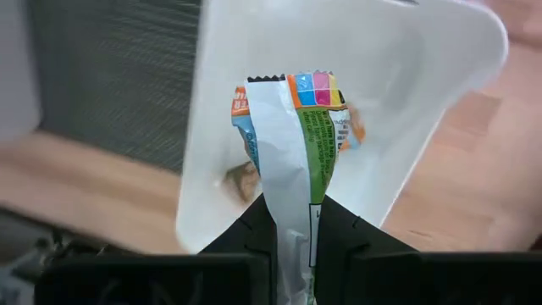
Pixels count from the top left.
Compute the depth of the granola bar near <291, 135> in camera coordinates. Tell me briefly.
That's 7.4 cm.
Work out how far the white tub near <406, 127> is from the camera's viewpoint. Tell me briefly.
18.7 cm or so.
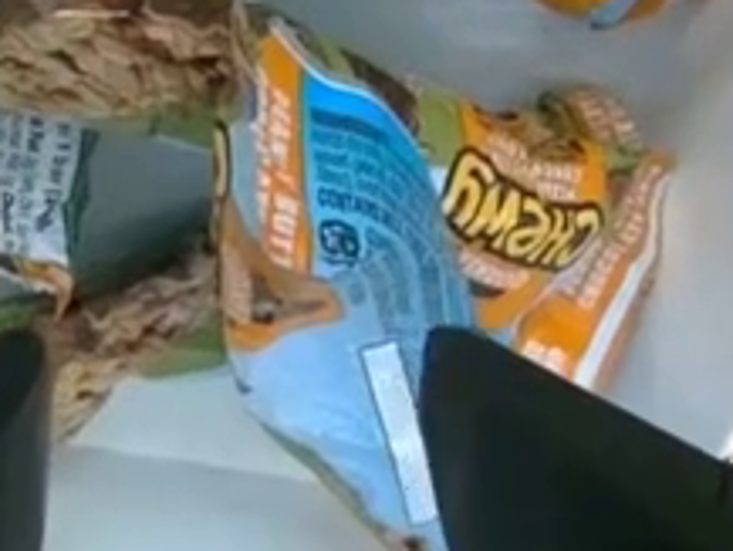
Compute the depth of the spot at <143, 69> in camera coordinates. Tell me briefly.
That's 13.5 cm.
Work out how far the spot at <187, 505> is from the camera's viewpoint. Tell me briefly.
21.3 cm or so.
